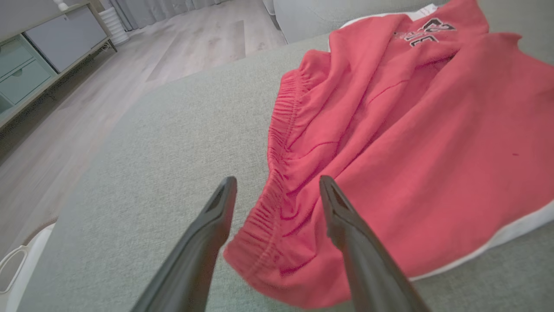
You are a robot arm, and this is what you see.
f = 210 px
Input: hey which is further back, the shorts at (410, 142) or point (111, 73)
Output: Point (111, 73), by depth.
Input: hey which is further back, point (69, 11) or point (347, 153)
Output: Point (69, 11), by depth.
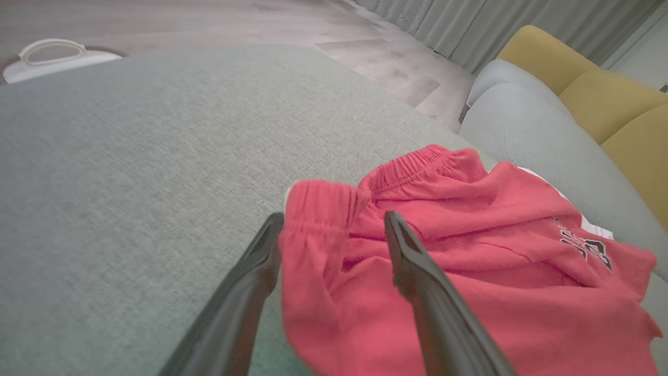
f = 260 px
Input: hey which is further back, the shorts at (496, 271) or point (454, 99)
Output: Point (454, 99), by depth.
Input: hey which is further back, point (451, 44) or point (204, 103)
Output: Point (451, 44), by depth.
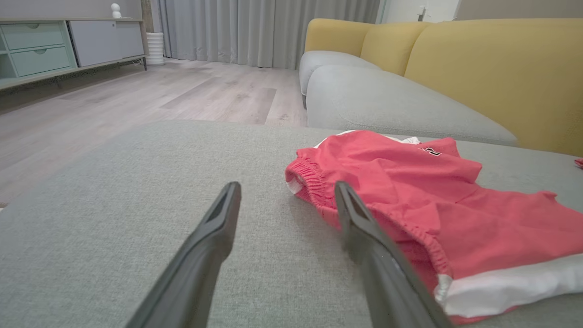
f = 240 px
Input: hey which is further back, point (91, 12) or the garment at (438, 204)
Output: Point (91, 12), by depth.
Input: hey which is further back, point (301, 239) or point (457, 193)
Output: Point (457, 193), by depth.
